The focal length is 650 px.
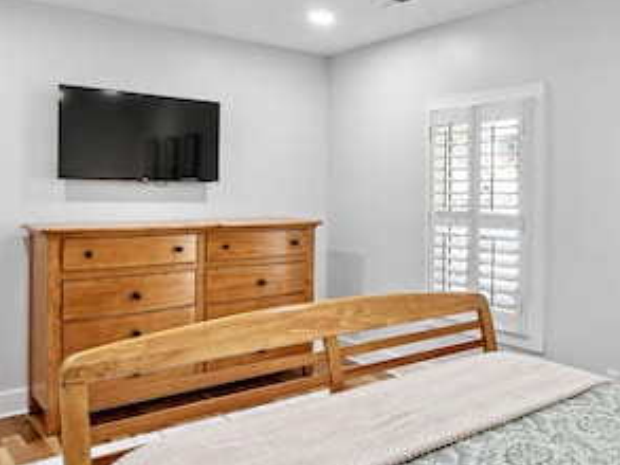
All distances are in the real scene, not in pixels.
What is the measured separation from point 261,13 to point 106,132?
1.27 meters

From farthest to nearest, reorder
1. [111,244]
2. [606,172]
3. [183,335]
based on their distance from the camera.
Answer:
1. [111,244]
2. [606,172]
3. [183,335]

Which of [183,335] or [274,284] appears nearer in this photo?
[183,335]

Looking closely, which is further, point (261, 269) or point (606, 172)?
point (261, 269)

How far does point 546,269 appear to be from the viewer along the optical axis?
12.0ft

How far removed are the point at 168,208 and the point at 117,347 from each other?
314cm

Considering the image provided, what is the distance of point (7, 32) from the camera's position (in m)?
4.39

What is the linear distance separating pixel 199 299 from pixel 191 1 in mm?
1879

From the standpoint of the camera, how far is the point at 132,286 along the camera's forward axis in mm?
4288

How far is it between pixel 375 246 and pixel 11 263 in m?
2.34

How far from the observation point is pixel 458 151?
4.25m

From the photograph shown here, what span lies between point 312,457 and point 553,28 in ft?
9.49

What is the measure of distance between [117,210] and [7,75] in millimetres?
1039

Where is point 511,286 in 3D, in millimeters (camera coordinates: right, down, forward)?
(1230, 335, 3878)

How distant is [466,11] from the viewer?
4.05 meters

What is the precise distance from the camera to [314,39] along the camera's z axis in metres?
5.00

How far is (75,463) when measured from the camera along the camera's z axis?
185 cm

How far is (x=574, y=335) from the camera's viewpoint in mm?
3510

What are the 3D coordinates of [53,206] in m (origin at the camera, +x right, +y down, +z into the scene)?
(-1.56, -0.18, 4.61)

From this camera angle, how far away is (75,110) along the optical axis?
14.9 feet

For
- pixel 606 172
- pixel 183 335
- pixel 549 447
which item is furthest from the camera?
pixel 606 172

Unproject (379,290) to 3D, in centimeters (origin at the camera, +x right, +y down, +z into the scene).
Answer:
(55, 44, 500)

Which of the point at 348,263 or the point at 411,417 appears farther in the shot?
the point at 348,263
